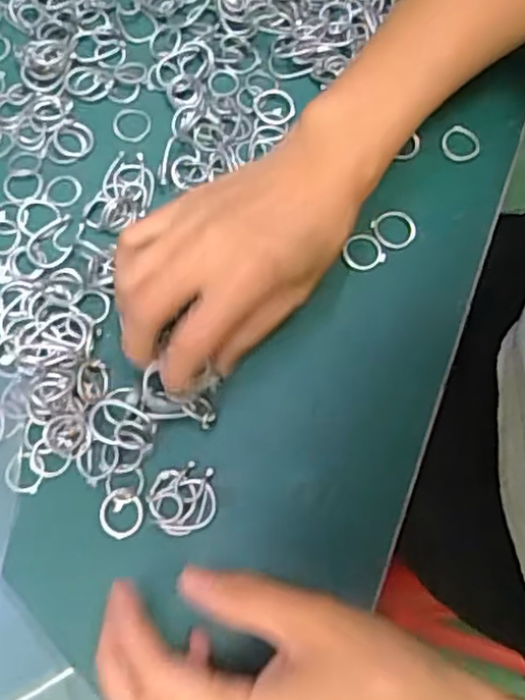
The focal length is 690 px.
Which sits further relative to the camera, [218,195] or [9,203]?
[9,203]

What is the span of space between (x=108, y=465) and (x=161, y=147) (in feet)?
0.580

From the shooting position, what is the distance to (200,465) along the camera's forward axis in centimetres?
34.0

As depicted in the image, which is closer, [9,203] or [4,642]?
[4,642]

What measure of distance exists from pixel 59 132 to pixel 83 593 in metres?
0.243

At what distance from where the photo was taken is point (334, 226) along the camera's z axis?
0.311 m

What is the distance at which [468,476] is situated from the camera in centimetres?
48.7

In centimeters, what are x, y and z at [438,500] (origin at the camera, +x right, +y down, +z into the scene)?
(12.2, 10.3, 48.9)

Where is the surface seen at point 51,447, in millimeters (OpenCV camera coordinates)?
(-100, 45, 338)

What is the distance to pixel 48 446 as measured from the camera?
338 millimetres

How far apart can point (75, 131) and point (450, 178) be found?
0.713 ft

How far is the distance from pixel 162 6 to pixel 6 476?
0.289 m

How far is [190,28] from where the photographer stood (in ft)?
1.344

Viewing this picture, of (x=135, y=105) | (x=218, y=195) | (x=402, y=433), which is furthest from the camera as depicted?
(x=135, y=105)

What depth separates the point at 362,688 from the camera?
251mm

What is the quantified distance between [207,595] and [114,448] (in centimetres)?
9.1

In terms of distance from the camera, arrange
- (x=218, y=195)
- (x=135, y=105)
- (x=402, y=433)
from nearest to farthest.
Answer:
(x=218, y=195) < (x=402, y=433) < (x=135, y=105)

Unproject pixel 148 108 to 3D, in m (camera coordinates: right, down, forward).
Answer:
(-0.067, -0.142, 0.397)

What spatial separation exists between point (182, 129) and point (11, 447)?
0.192 meters

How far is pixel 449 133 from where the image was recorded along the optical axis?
0.395 metres

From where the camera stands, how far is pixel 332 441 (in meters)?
0.356

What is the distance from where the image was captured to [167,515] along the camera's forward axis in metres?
0.329
